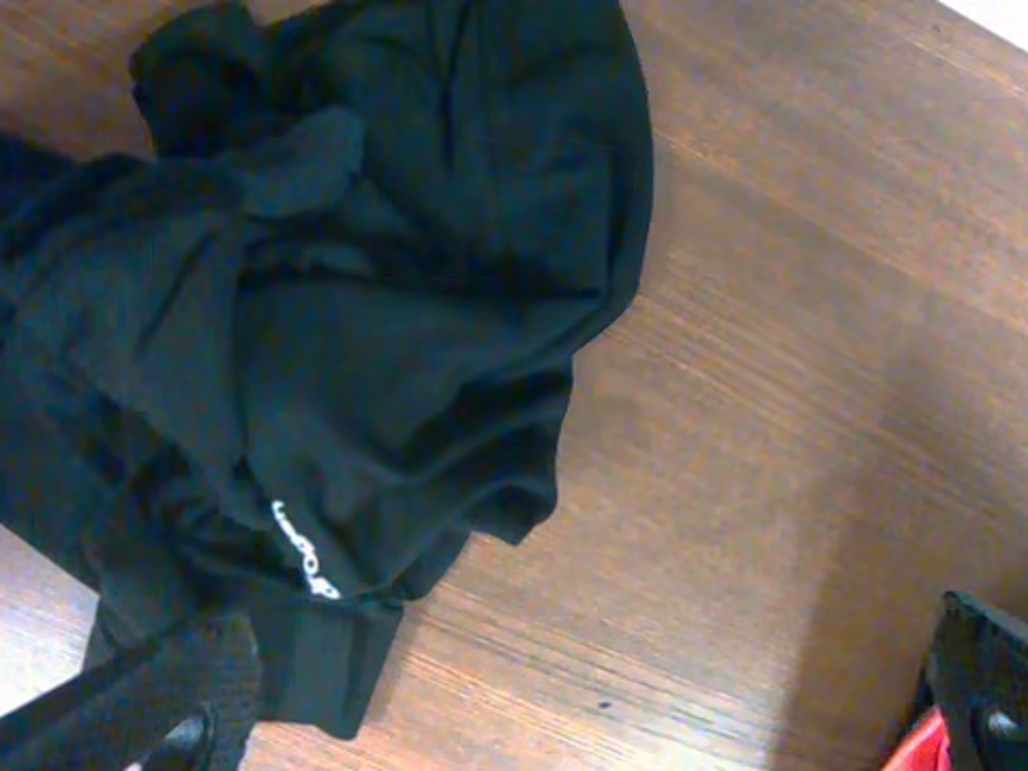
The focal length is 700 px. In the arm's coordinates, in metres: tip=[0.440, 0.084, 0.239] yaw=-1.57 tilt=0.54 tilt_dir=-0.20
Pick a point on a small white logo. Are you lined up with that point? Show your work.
Small white logo: pixel (320, 585)
Spot straight below the gripper: (541, 502)
Gap right in the image ~ -0.087 m
Gap up in the image ~ -0.033 m
Image right, in the arm's axes = (cos(yaw), sin(yaw)) = (cos(-1.57), sin(-1.57)) = (0.001, -1.000)
Image up, in the arm's axes = (-sin(yaw), cos(yaw)) = (1.000, 0.001)
Move = gap right * image right + gap up * image up = -0.087 * (0.001, -1.000) + (-0.033) * (1.000, 0.001) = (-0.033, 0.087) m
Target = tip + move = (0.440, 0.084) + (-0.033, 0.087) = (0.407, 0.171) m
Distance to move = sqrt((-0.033)**2 + 0.087**2) = 0.093 m
Lined up (within 0.02 m)? 0.093 >= 0.02, so no
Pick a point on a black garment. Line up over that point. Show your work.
Black garment: pixel (251, 330)
Spot straight below the gripper: (541, 502)
Gap right in the image ~ -0.102 m
Gap up in the image ~ 0.062 m
Image right, in the arm's axes = (cos(yaw), sin(yaw)) = (cos(-1.57), sin(-1.57)) = (0.001, -1.000)
Image up, in the arm's axes = (-sin(yaw), cos(yaw)) = (1.000, 0.001)
Move = gap right * image right + gap up * image up = -0.102 * (0.001, -1.000) + 0.062 * (1.000, 0.001) = (0.062, 0.102) m
Target = tip + move = (0.440, 0.084) + (0.062, 0.102) = (0.502, 0.186) m
Distance to move = sqrt(0.062**2 + 0.102**2) = 0.119 m
Lined up before moving (within 0.02 m)? 0.119 >= 0.02, so no
